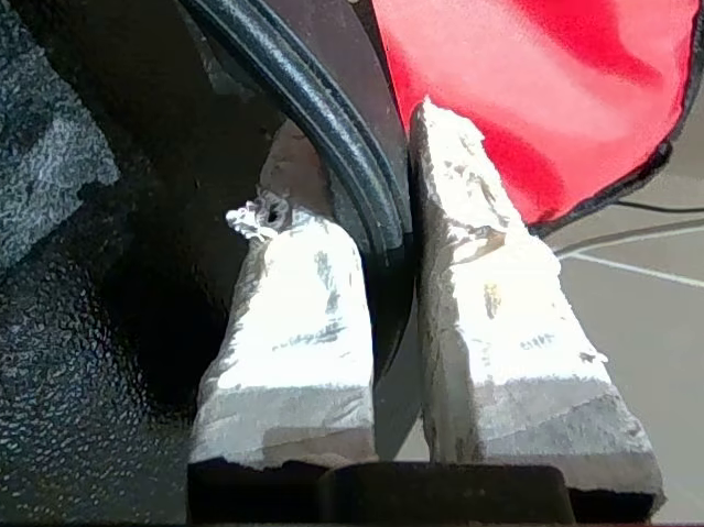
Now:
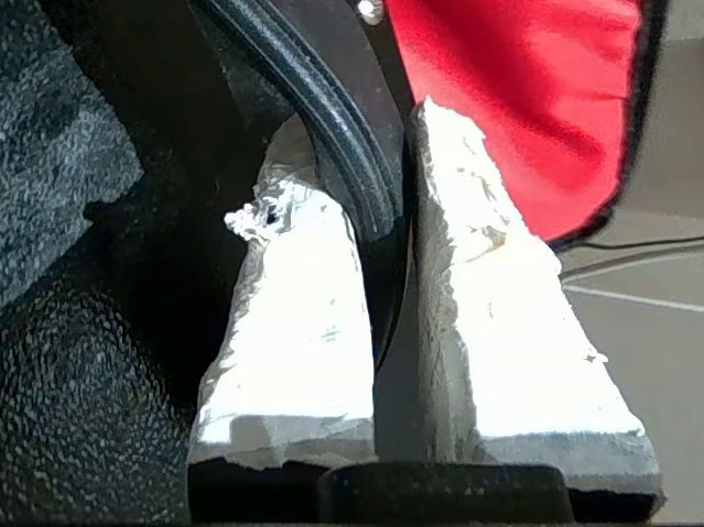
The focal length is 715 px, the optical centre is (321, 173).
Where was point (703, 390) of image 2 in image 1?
[697, 366]
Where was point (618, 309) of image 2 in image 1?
[619, 281]
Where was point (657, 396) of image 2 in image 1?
[652, 369]
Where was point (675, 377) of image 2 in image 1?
[672, 352]
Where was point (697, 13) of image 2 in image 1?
out of view
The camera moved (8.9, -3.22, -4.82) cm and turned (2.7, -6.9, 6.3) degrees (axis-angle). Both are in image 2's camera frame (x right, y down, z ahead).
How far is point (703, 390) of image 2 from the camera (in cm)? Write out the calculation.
In image 1: (697, 366)
Lens distortion: small
Without the rotation = (697, 366) rotated by (-2.7, 6.9, -6.3) degrees = (844, 368)
Disparity in x = 844 − 703 = 141 px
Pixels from centre = 844 − 321 = 523 px
Depth = (focal length × move right − pixels from centre × move ahead) / disparity = (715 × 8.9 − 523 × (-4.82)) / 141 = (6363.5 − (-2520.86)) / 141 = 8884.36 / 141 = 63.0 cm
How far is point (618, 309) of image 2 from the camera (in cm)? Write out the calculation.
In image 1: (619, 281)
Lens distortion: small
Without the rotation = (619, 281) rotated by (-2.7, 6.9, -6.3) degrees = (742, 283)
Disparity in x = 742 − 618 = 124 px
Pixels from centre = 742 − 321 = 421 px
Depth = (focal length × move right − pixels from centre × move ahead) / disparity = (715 × 8.9 − 421 × (-4.82)) / 124 = (6363.5 − (-2029.22)) / 124 = 8392.72 / 124 = 67.7 cm
